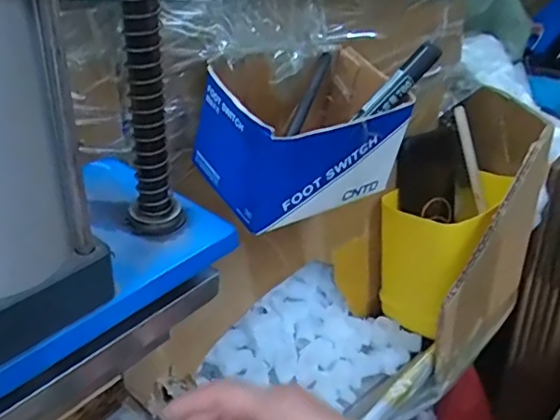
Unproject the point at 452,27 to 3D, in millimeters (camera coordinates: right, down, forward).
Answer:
(167, -176, 524)

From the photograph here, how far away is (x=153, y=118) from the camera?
0.899ft

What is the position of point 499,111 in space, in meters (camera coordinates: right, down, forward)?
(0.230, -0.103, 0.571)

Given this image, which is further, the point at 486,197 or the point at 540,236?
the point at 540,236

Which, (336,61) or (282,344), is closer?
(336,61)

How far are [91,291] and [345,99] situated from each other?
0.235 metres

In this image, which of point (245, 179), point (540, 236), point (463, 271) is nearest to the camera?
point (245, 179)

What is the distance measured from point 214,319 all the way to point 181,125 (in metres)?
0.193

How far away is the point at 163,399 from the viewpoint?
461mm

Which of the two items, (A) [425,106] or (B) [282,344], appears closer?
(B) [282,344]

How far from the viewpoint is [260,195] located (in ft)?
1.068

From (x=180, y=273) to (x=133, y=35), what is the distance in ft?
0.400

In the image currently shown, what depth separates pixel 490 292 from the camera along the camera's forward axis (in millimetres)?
505

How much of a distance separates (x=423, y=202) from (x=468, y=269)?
13.5 centimetres

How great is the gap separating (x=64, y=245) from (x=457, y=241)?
347mm

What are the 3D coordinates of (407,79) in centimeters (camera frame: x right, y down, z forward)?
(8.1, -8.3, 34.7)

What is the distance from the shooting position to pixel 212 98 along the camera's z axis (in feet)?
1.089

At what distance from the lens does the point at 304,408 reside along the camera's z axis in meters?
0.323

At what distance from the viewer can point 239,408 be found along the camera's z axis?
0.327m

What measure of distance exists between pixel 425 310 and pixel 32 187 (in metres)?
0.407

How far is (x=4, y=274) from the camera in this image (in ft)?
0.703

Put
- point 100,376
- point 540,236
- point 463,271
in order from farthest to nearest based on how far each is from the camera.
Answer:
1. point 540,236
2. point 463,271
3. point 100,376

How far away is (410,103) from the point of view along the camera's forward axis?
1.138 ft
